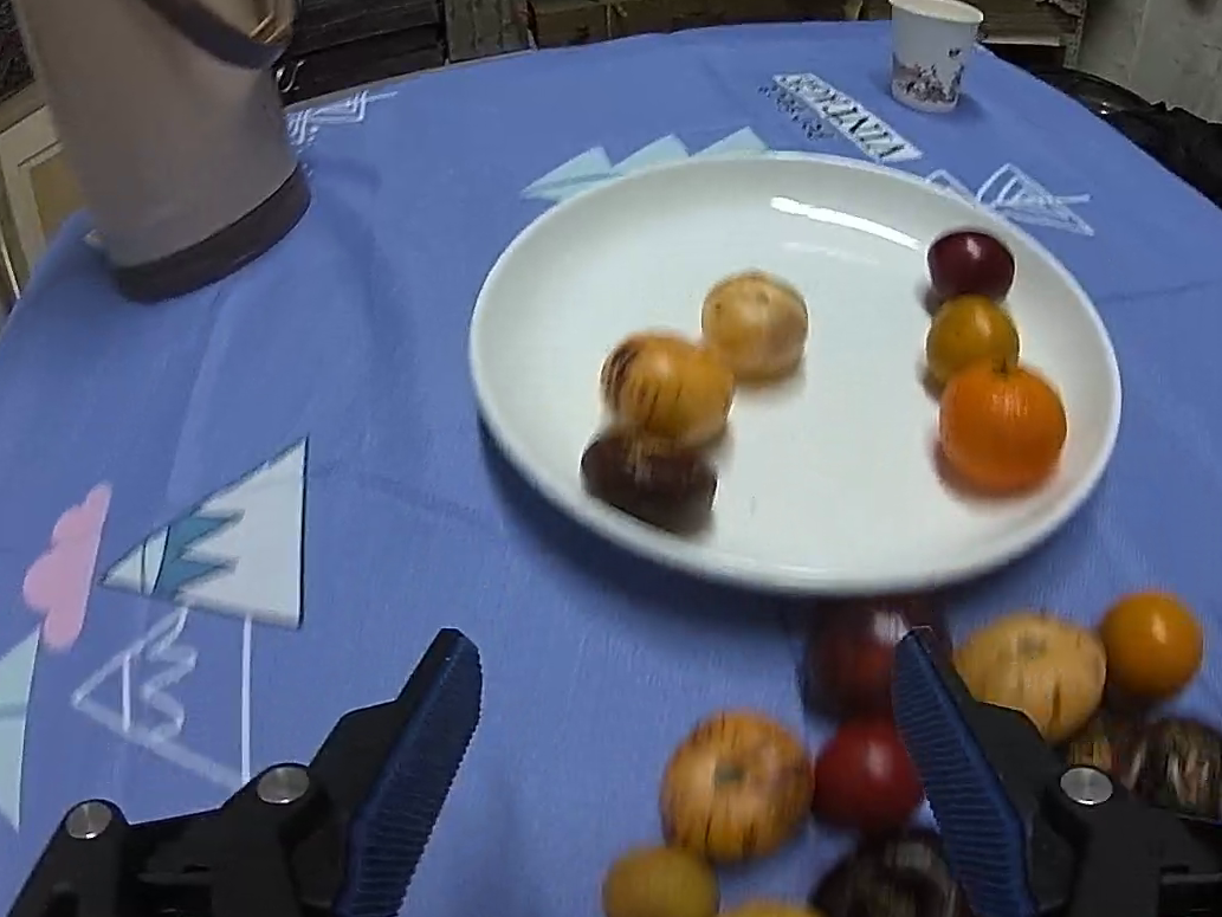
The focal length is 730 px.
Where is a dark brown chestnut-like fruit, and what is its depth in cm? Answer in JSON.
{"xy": [655, 482], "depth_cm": 21.4}
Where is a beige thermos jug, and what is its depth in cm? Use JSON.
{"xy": [149, 33], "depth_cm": 26.1}
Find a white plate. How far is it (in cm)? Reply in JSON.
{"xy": [833, 497], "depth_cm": 25.0}
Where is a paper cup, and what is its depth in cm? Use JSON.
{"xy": [937, 27], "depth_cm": 44.4}
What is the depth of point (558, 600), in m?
0.232
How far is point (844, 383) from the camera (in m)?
0.288
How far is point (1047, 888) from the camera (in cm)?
6.1
